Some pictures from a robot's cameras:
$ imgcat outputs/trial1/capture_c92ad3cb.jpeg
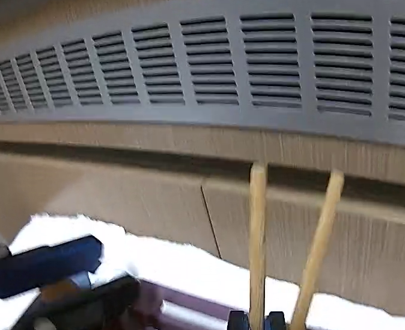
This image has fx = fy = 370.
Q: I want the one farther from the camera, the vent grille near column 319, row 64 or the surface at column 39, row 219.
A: the surface at column 39, row 219
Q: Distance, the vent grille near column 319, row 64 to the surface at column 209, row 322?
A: 0.136 meters
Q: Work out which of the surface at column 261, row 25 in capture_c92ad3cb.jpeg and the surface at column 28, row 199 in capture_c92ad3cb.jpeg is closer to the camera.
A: the surface at column 261, row 25 in capture_c92ad3cb.jpeg
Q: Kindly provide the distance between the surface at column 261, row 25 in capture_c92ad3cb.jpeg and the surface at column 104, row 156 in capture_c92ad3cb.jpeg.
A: 0.204 meters
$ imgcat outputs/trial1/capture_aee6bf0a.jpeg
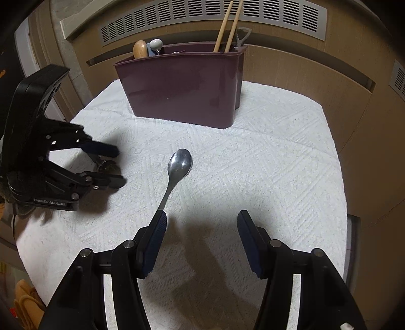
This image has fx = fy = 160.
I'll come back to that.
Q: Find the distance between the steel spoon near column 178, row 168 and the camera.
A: 0.164 meters
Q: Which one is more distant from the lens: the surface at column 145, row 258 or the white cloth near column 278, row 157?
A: the white cloth near column 278, row 157
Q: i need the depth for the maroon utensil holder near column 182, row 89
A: 0.173 meters
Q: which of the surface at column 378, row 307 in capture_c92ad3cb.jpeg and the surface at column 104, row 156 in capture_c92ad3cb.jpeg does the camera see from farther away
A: the surface at column 104, row 156 in capture_c92ad3cb.jpeg
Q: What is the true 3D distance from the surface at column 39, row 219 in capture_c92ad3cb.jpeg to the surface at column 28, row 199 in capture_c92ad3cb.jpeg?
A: 0.033 meters
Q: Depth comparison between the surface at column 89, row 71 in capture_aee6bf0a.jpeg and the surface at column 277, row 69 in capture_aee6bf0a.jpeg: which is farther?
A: the surface at column 89, row 71 in capture_aee6bf0a.jpeg
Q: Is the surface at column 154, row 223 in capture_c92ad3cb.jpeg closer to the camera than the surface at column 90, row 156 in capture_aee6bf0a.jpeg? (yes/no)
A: no
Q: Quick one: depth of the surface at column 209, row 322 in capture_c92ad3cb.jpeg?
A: 0.159 meters
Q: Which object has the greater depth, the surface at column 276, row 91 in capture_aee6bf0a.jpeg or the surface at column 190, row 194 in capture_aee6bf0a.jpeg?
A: the surface at column 276, row 91 in capture_aee6bf0a.jpeg
